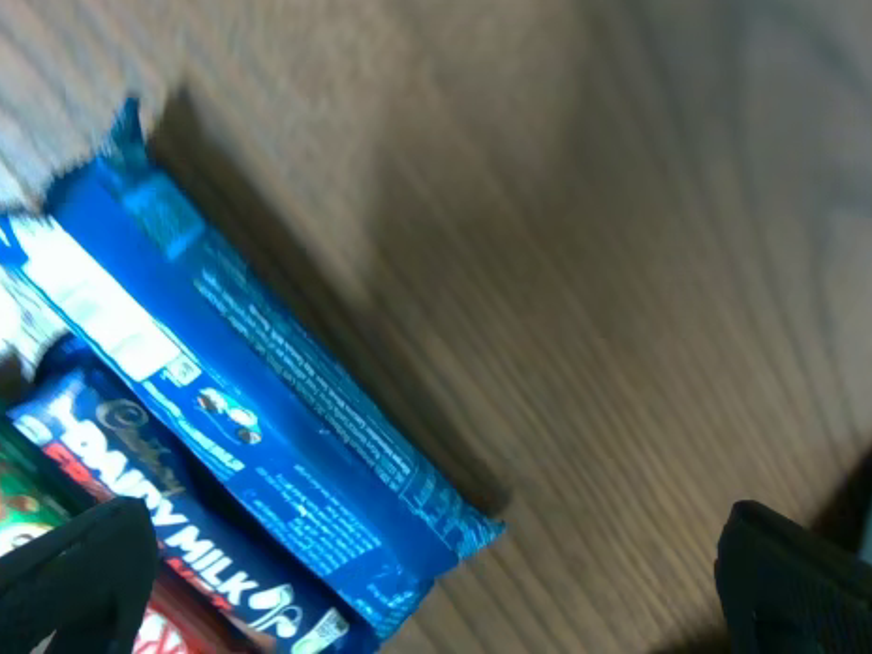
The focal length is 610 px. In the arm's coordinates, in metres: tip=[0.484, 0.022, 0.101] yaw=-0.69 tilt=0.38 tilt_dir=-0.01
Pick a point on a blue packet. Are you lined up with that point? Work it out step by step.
Blue packet: at (136, 271)
Going straight down, the gripper lands at: (339, 373)
Offset right in the image: about -0.049 m
Offset up in the image: about 0.032 m
Image right, in the arm's axes = (cos(yaw), sin(yaw)) = (cos(-0.69), sin(-0.69)) = (0.771, -0.637)
Image up, in the arm's axes = (-sin(yaw), cos(yaw)) = (0.637, 0.771)
Move = offset right * image right + offset up * image up = -0.049 * (0.771, -0.637) + 0.032 * (0.637, 0.771) = (-0.017, 0.056) m
Goal = tip + move = (0.484, 0.022) + (-0.017, 0.056) = (0.467, 0.078) m
Length of the move = sqrt((-0.017)^2 + 0.056^2) = 0.059 m
Lined up (within 0.02 m)? 0.059 >= 0.02, so no
